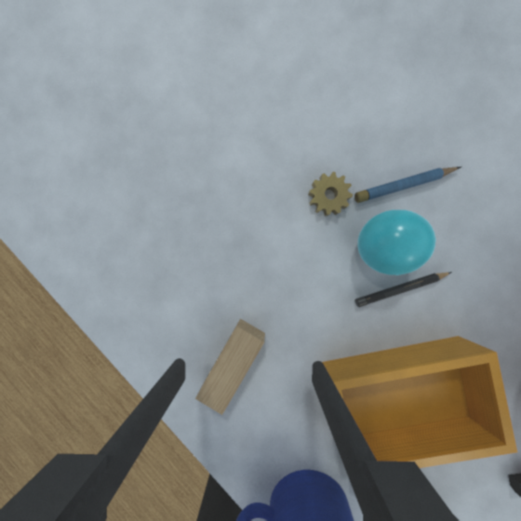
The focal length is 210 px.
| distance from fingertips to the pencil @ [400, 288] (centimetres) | 16.2 |
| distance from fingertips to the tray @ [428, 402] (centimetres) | 19.2 |
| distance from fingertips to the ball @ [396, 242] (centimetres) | 15.1 |
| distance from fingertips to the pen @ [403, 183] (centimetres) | 21.9 |
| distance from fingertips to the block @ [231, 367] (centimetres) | 4.1 |
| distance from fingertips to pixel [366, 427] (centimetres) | 15.2 |
